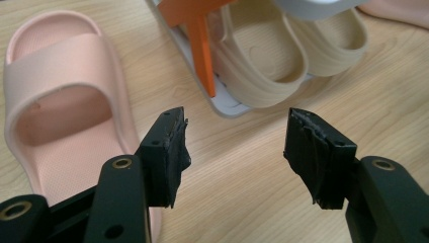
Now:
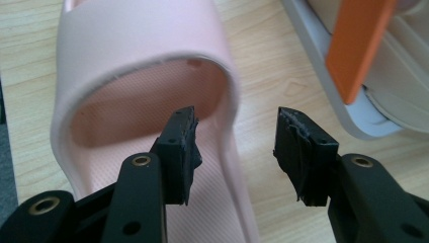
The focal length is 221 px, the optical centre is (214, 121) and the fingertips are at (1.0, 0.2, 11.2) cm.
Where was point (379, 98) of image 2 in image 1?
[231, 90]
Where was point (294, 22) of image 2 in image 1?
[177, 47]
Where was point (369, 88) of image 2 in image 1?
[226, 85]
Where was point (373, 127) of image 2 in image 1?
[231, 109]
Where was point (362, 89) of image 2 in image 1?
[223, 86]
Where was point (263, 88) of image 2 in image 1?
[157, 94]
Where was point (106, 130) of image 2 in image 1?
[45, 134]
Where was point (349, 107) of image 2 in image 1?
[213, 99]
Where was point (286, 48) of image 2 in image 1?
[173, 65]
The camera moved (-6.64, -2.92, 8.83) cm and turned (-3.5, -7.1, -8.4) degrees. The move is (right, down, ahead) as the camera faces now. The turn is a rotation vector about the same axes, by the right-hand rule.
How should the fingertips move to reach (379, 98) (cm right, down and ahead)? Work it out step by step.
Same point in image 1: (231, 90)
Lens distortion: small
Without the rotation = (231, 90) rotated by (3.5, 7.1, 8.4) degrees = (265, 80)
Shift in x = 265 − 379 = -114 px
Pixels from centre = 265 − 214 = 51 px
Depth = (focal length × move right − pixels from centre × move ahead) ÷ shift = (221 × (-6.64) − 51 × 8.83) ÷ (-114) = (-1467.44 − 450.33) ÷ (-114) = -1917.77 ÷ (-114) = 16.8 cm
Right of the camera ≈ 12.7 cm
Down from the camera ≈ -1.8 cm
Offset = (right, down, depth) − fingertips = (12.7, -1.8, 16.8) − (1.0, 0.2, 11.2) = (11.7, -2.0, 5.6) cm
Between the fingers? no
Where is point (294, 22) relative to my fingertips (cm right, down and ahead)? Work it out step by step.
Same point in image 1: (177, 47)
Lens distortion: small
Without the rotation = (177, 47) rotated by (3.5, 7.1, 8.4) degrees = (216, 30)
Shift in x = 216 − 294 = -78 px
Pixels from centre = 216 − 214 = 2 px
Depth = (focal length × move right − pixels from centre × move ahead) ÷ shift = (221 × (-6.64) − 2 × 8.83) ÷ (-78) = (-1467.44 − 17.66) ÷ (-78) = -1485.1 ÷ (-78) = 19.0 cm
Right of the camera = (x − centre x) × depth ÷ focal length = (294 − 214) × 19.0 ÷ 221 = 6.9 cm
Down from the camera = (y − centre y) × depth ÷ focal length = (22 − 121) × 19.0 ÷ 221 = -8.5 cm
Offset = (right, down, depth) − fingertips = (6.9, -8.5, 19.0) − (1.0, 0.2, 11.2) = (5.9, -8.7, 7.8) cm
Between the fingers? no
